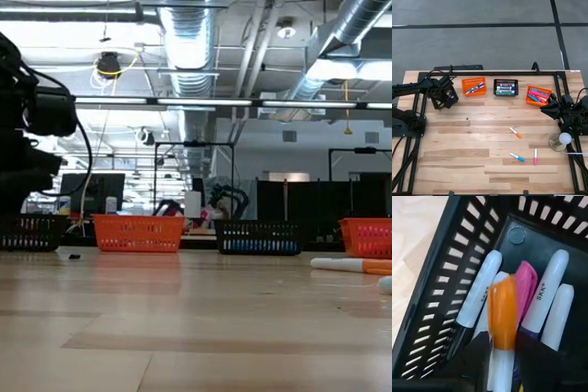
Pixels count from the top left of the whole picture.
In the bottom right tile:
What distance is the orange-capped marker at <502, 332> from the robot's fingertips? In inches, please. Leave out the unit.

0.5

